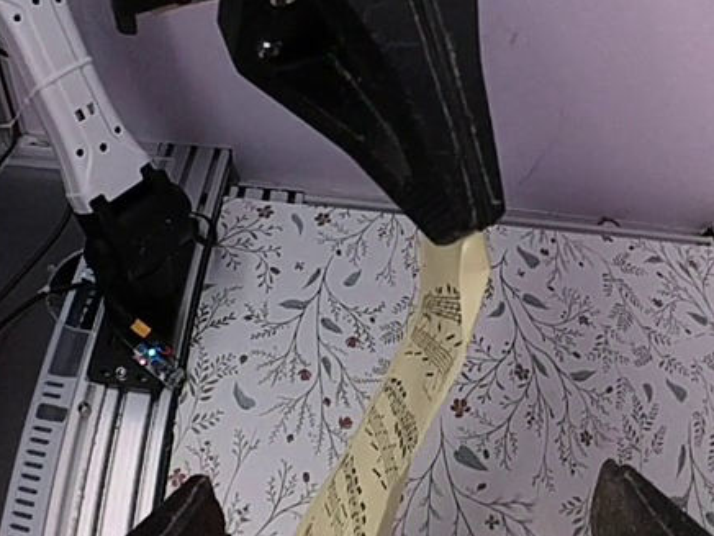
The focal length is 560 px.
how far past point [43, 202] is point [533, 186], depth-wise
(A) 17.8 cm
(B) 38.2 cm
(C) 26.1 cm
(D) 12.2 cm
(D)
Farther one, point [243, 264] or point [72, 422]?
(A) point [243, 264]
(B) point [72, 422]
(A)
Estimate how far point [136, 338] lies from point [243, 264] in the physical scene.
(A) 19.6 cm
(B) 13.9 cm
(B)
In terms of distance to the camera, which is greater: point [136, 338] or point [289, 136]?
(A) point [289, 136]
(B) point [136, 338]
(A)
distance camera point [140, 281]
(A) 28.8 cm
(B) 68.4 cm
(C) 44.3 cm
(C)
